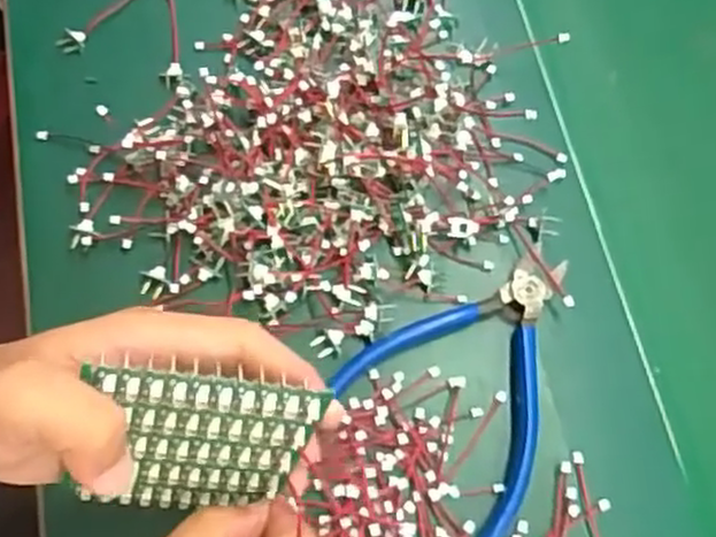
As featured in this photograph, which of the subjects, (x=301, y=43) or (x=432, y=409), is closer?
(x=432, y=409)

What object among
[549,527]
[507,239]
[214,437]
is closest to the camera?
[214,437]

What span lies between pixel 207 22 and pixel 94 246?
146mm

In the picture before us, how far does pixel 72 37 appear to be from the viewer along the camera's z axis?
443 mm

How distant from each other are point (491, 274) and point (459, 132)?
7.7 centimetres

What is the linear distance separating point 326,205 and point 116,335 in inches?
6.58

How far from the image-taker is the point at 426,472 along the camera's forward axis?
0.389m

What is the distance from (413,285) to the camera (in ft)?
1.379

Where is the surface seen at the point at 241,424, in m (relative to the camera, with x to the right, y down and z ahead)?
(-0.040, 0.053, 0.280)

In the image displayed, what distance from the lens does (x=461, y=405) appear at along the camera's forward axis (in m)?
0.404

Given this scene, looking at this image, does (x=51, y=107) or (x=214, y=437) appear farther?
(x=51, y=107)

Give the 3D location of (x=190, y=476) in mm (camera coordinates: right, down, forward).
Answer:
(-62, 77, 302)

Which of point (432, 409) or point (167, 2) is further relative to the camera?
point (167, 2)

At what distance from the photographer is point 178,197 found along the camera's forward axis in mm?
414

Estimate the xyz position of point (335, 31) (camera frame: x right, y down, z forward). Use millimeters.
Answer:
(-13, -133, 454)

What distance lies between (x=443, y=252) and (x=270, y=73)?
134 millimetres

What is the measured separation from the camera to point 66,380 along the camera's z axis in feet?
0.811

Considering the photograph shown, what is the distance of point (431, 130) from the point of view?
1.424 ft

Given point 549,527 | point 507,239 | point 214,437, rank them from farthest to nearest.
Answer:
point 507,239
point 549,527
point 214,437

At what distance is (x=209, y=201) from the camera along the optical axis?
41.2cm

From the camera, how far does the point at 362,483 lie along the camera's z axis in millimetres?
382

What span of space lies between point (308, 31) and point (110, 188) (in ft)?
0.464

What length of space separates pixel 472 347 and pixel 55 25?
0.291 meters
